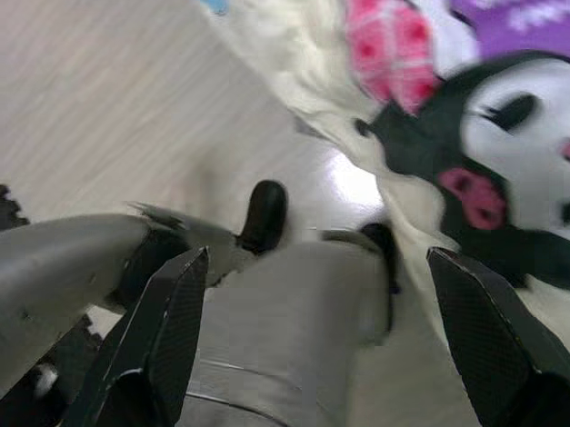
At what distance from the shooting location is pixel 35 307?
232 mm

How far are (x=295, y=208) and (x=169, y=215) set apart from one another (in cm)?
30.6

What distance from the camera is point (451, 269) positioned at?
9.8 centimetres

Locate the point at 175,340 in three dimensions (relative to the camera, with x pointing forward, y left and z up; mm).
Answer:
(79, 24, -27)

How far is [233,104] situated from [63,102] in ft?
1.40

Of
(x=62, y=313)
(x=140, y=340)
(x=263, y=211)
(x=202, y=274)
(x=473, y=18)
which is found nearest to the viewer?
(x=140, y=340)

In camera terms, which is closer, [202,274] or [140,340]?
[140,340]

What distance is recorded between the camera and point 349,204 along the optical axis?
0.61 meters

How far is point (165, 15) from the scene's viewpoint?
703 mm

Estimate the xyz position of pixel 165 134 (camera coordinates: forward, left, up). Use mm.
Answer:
(717, 233, 155)

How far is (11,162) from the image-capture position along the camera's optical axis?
874mm

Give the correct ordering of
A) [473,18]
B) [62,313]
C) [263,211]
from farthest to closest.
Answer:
1. [263,211]
2. [62,313]
3. [473,18]

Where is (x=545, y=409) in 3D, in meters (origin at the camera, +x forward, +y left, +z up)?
(0.067, -0.047, -0.036)

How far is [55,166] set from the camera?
0.83 metres

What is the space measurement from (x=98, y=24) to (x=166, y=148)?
317 mm

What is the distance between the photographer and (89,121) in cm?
78.5

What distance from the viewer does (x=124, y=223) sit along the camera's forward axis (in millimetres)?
311

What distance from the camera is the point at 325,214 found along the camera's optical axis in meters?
0.63

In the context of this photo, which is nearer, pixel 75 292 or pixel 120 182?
pixel 75 292

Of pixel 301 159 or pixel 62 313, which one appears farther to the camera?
pixel 301 159

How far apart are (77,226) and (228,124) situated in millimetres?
433

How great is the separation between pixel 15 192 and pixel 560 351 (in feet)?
3.48

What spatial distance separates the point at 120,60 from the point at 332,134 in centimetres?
65.7
